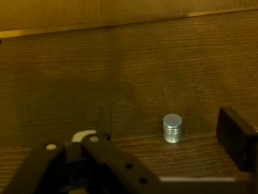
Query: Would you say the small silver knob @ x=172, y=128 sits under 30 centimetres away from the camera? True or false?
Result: true
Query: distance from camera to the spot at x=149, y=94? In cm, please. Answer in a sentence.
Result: The picture puts the spot at x=149, y=94 at a depth of 21.6 centimetres.
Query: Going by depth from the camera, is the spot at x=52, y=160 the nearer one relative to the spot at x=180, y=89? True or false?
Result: true
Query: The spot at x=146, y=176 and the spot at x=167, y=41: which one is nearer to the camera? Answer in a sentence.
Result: Weighing the spot at x=146, y=176 against the spot at x=167, y=41 for camera distance, the nearer is the spot at x=146, y=176.
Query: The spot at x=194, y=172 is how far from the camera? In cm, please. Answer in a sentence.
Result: In camera coordinates, the spot at x=194, y=172 has a depth of 16.2 centimetres.
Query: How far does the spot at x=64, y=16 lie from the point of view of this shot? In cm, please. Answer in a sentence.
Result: The spot at x=64, y=16 has a depth from the camera of 32.3 centimetres.
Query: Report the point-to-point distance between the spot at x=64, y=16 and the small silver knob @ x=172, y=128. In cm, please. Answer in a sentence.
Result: The Euclidean distance from the spot at x=64, y=16 to the small silver knob @ x=172, y=128 measures 22.1 centimetres.
